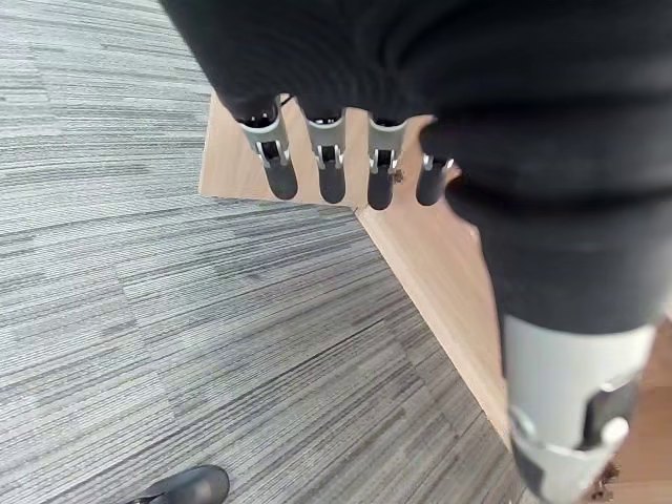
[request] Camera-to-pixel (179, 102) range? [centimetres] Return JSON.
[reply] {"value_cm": 73.3}
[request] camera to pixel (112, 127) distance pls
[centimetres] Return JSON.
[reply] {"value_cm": 61.4}
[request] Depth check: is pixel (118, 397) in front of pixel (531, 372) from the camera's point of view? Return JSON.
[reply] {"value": false}
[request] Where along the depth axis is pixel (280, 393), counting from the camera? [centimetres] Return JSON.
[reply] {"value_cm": 48.3}
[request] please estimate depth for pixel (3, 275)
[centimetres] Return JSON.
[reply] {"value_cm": 40.9}
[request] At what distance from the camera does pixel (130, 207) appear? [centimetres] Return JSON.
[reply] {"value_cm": 53.9}
